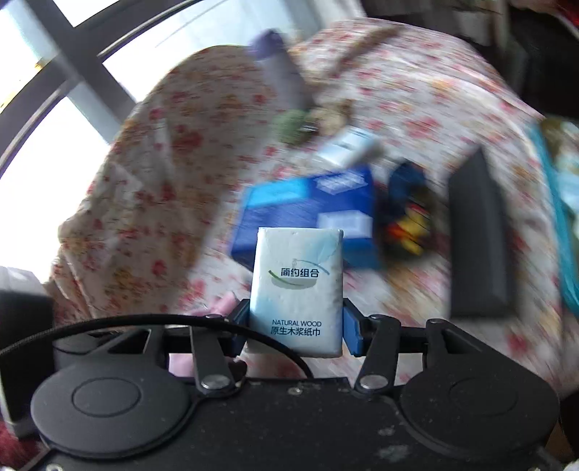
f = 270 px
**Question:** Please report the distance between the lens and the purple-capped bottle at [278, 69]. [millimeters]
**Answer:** About 370 millimeters.

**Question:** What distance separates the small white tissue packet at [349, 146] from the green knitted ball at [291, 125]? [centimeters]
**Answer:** About 11.8 centimeters.

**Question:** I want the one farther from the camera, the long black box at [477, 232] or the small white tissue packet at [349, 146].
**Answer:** The small white tissue packet.

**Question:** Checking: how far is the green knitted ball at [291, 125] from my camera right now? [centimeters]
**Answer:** About 39.4 centimeters.

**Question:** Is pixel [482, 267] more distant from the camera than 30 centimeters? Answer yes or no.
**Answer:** No.

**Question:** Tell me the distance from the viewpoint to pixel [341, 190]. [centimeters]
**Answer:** About 24.9 centimeters.

